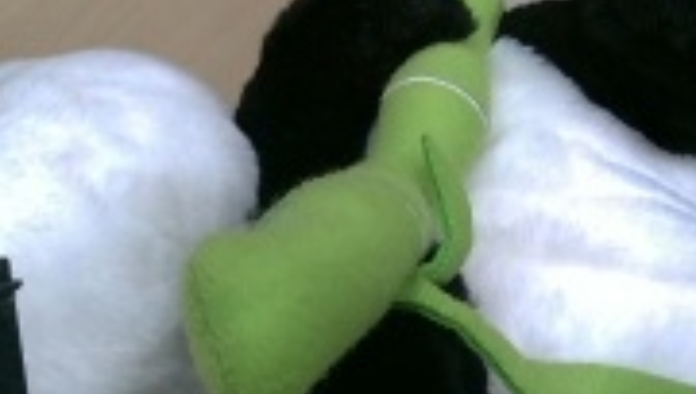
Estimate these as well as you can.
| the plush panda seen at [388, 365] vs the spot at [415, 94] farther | The spot at [415, 94]. |
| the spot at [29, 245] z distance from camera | 13.1 cm. |
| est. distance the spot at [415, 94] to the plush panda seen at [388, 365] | 5.1 cm. |
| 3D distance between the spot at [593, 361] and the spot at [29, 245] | 9.0 cm. |
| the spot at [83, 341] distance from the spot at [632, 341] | 8.6 cm. |
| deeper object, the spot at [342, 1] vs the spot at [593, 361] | The spot at [342, 1]. |
